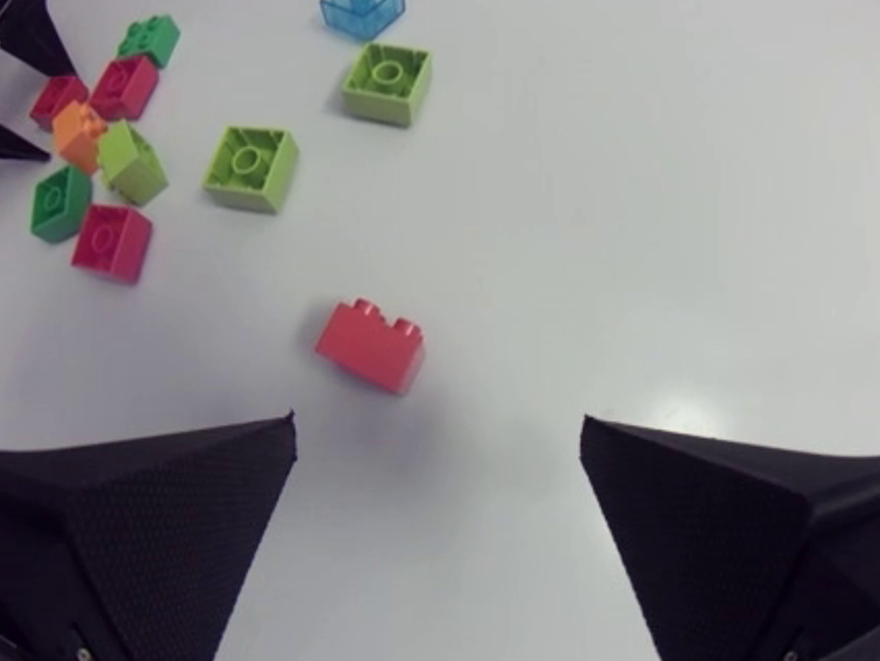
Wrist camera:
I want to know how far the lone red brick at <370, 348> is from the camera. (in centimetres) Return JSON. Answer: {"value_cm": 15.3}
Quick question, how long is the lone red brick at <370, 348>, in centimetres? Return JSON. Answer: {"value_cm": 3.4}
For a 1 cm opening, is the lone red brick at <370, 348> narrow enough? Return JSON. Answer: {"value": false}
